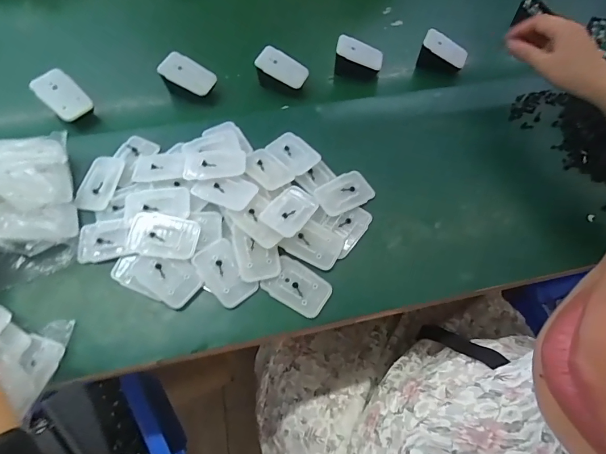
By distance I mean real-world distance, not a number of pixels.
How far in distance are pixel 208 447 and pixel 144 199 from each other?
0.699 metres

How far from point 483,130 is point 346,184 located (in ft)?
0.723

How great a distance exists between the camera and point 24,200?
0.413 m

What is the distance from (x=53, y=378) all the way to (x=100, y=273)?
0.338 ft

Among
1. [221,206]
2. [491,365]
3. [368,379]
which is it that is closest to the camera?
[491,365]

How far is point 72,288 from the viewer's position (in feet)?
1.343

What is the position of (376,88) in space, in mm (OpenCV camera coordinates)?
(109, -204, 553)

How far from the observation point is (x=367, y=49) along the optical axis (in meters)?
0.537

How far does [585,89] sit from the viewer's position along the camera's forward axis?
0.391 meters

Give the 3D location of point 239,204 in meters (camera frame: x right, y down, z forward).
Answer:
(-0.069, -0.026, 0.427)

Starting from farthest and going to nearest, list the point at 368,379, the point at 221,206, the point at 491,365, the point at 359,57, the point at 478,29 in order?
the point at 478,29 → the point at 359,57 → the point at 368,379 → the point at 221,206 → the point at 491,365

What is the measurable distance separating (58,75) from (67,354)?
13.59 inches

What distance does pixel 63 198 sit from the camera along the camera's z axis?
0.436 m

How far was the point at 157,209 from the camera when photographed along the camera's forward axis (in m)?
0.428

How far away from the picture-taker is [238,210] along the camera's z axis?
42.3cm

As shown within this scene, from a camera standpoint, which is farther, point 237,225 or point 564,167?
point 564,167

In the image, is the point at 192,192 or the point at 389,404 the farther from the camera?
the point at 192,192

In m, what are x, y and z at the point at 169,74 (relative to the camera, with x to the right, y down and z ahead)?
(-0.174, -0.200, 0.511)

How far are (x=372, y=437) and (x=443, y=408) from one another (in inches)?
6.13

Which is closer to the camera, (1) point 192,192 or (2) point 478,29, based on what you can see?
(1) point 192,192

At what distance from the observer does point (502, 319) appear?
1.672 ft

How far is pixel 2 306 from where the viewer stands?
0.388 metres

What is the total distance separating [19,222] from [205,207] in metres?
0.178
